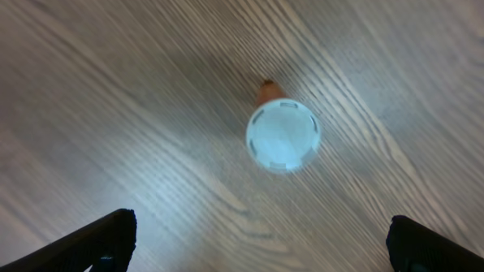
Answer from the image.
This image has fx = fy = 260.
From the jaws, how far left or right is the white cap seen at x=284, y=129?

1.1 cm to the right

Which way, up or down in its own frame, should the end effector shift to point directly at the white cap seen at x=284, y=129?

Up

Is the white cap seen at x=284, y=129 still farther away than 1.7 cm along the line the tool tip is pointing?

Yes

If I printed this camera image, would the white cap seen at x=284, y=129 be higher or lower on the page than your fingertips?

Higher

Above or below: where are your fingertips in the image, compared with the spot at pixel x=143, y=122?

Below

